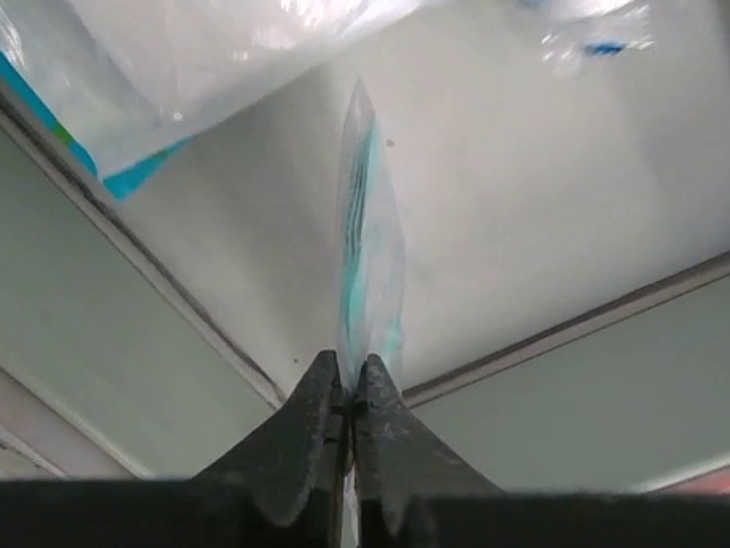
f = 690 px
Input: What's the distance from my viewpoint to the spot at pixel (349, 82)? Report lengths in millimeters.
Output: 206 millimeters
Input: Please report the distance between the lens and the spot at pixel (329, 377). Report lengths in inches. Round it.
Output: 5 inches
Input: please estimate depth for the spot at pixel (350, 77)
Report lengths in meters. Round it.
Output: 0.20 meters
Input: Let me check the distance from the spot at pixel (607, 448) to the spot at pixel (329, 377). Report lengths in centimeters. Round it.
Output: 13 centimeters
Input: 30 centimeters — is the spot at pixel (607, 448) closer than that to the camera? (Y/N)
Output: Y
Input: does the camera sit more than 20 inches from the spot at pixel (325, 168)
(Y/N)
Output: N
